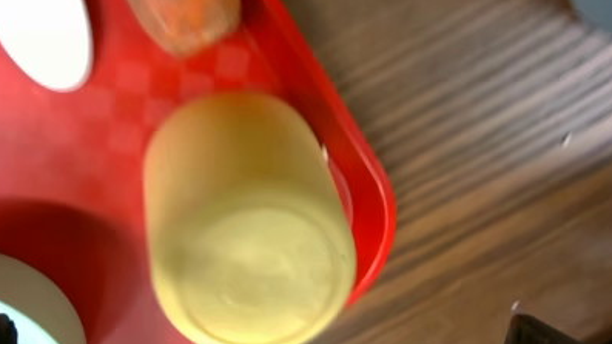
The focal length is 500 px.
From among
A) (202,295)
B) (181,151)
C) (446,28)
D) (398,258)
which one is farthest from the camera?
(398,258)

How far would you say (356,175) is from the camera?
0.217 meters

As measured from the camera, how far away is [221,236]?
0.422 ft

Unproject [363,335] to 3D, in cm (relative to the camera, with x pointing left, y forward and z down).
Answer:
(-2.8, 25.7, 8.3)

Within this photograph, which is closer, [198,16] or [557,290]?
[198,16]

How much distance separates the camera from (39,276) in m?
0.201

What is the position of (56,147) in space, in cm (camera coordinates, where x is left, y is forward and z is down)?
(10.1, 19.4, -1.0)

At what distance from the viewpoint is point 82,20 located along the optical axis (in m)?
0.174

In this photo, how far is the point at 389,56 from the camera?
212 millimetres

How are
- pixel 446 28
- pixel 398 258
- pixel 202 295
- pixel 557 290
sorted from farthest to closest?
pixel 557 290, pixel 398 258, pixel 446 28, pixel 202 295

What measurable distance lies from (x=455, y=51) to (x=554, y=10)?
0.046 metres

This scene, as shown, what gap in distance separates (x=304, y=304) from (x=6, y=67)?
143 mm

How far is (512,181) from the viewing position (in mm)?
244

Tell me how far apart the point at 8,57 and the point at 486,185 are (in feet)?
0.696

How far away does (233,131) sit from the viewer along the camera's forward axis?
0.159 m

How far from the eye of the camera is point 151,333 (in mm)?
232

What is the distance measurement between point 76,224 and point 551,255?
229 mm

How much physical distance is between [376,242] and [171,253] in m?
0.117

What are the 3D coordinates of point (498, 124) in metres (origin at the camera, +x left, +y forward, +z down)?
(-0.086, 0.232, -0.022)

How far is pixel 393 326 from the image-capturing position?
25.9 centimetres

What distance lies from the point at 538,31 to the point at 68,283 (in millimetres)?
232

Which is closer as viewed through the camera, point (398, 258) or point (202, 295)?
point (202, 295)
